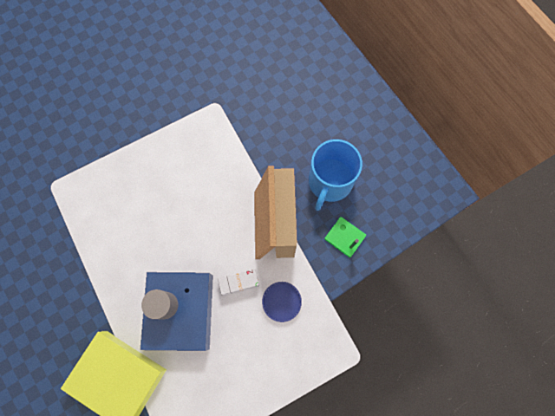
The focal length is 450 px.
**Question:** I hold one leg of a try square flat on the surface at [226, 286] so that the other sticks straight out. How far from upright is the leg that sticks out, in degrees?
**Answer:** 0°

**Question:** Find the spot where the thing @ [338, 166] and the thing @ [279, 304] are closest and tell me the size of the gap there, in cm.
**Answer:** 14 centimetres

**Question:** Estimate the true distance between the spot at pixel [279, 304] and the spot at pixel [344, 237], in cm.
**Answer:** 18 centimetres

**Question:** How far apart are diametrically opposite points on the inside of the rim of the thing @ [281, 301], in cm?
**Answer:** 7 centimetres

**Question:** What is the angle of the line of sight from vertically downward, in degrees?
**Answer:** 14°

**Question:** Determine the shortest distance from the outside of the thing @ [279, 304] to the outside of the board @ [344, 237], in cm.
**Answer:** 11 centimetres

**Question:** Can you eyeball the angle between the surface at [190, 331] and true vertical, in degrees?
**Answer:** 90°

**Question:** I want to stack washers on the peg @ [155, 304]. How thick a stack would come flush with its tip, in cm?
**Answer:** 6 centimetres

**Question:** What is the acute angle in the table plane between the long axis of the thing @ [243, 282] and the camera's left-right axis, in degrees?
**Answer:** 14°

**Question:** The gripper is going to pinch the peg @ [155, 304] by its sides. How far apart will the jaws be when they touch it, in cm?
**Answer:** 5 centimetres

